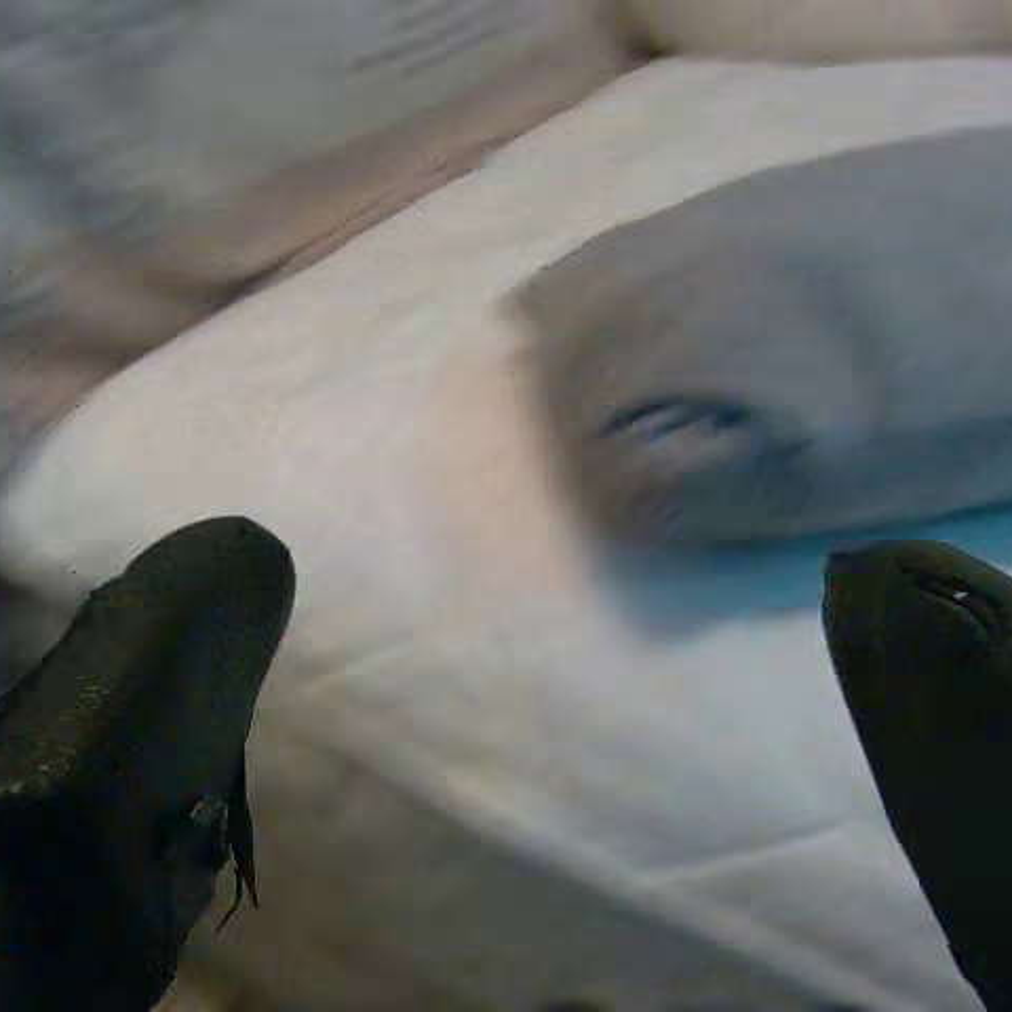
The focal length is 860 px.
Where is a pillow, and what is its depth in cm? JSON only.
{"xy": [899, 332], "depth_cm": 31.5}
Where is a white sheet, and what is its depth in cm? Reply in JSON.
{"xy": [629, 717], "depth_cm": 36.2}
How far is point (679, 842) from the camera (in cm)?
34.8
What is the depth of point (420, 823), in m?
0.429
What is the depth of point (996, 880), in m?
0.069
